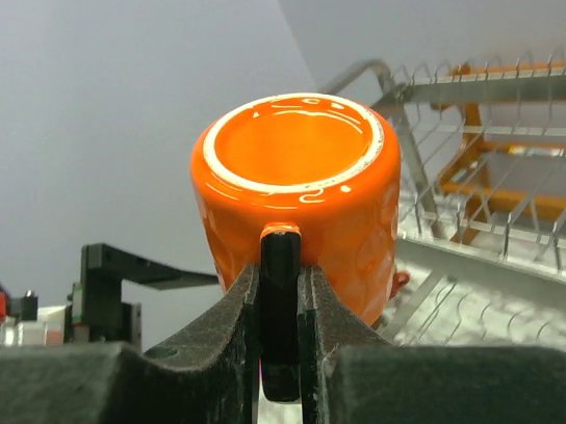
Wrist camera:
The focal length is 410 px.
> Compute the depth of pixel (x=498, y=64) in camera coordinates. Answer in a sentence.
Pixel (x=498, y=64) sits 61.2 cm from the camera.
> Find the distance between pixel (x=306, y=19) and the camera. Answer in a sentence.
From where the picture was taken, pixel (x=306, y=19) is about 84.0 cm away.
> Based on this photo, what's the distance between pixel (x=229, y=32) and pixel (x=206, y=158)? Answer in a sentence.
A string stretched from pixel (x=229, y=32) to pixel (x=206, y=158) would measure 73.7 cm.
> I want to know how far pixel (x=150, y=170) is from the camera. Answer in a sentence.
Pixel (x=150, y=170) is at a depth of 76.2 cm.
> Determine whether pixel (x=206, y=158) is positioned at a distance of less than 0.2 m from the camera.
Yes.
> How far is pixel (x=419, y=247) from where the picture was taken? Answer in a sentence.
Measured from the camera, pixel (x=419, y=247) is 27.6 cm away.
